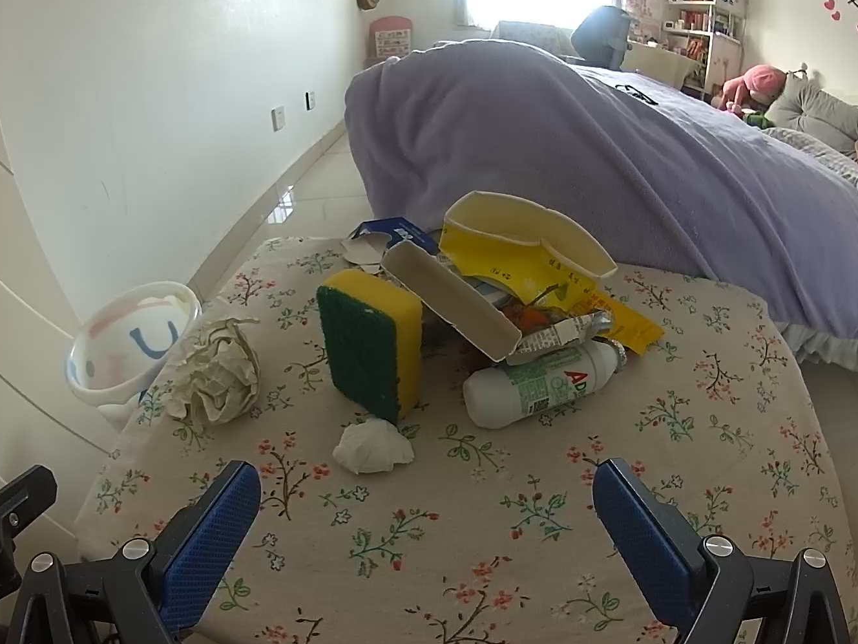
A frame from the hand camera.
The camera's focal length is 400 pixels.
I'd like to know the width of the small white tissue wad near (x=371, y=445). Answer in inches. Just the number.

1.2

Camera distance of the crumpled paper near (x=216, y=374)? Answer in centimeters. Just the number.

24.3

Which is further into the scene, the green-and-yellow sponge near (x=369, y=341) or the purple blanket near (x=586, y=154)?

purple blanket

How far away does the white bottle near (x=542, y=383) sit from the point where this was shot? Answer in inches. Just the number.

9.6

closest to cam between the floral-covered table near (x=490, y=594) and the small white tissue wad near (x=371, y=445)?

floral-covered table

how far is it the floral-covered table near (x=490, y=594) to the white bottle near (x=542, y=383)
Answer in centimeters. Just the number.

13.1

